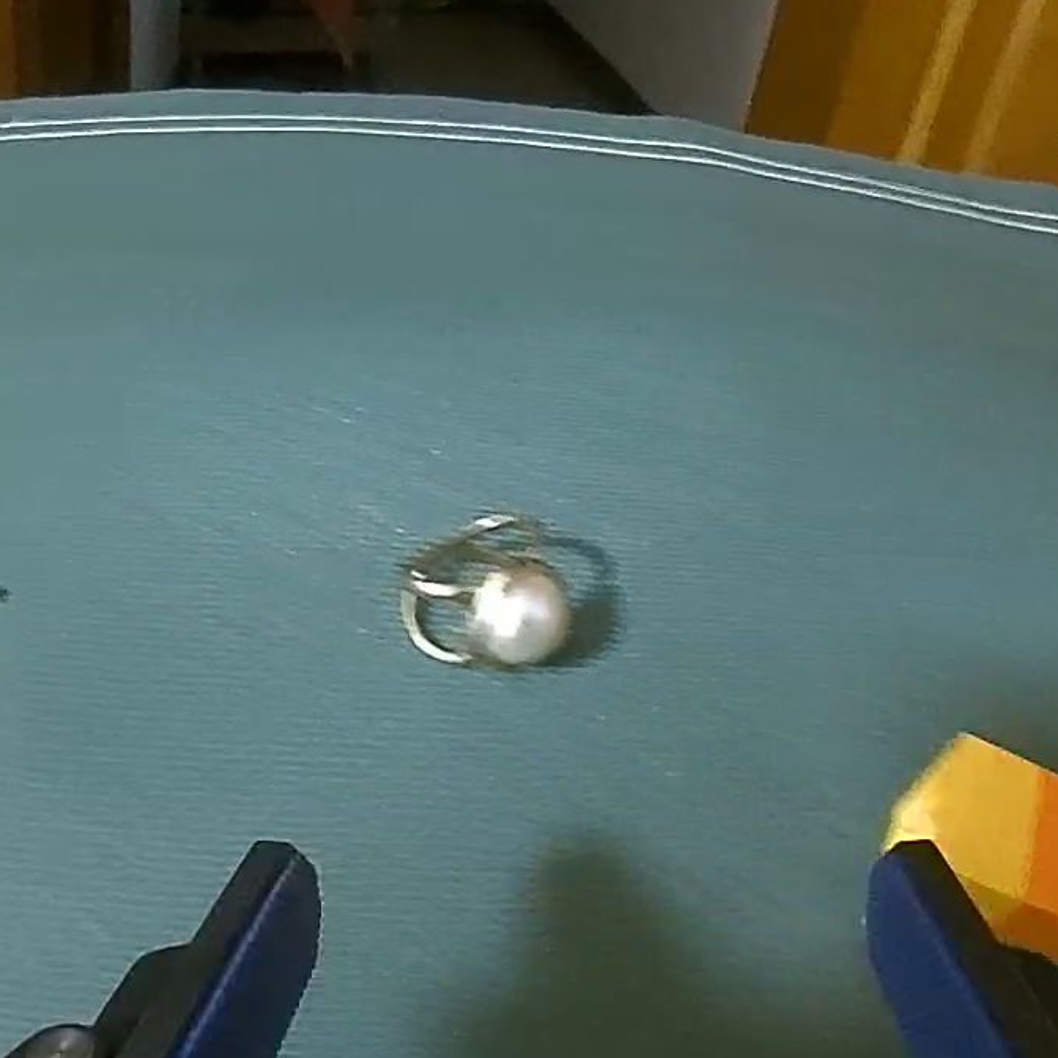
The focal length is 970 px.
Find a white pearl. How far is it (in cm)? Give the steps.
Location: (518, 610)
Edge pixels: (520, 562), (520, 665)
Span in pixels = 665 - 562 = 103 px
Actual span ~ 2.1 cm
Distance from the camera = focal length * actual span / span in pixels = 970 * 2.1 / 103 = 19.8 cm
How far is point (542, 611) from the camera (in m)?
0.194
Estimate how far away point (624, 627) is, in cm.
22.0
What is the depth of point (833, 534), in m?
0.255
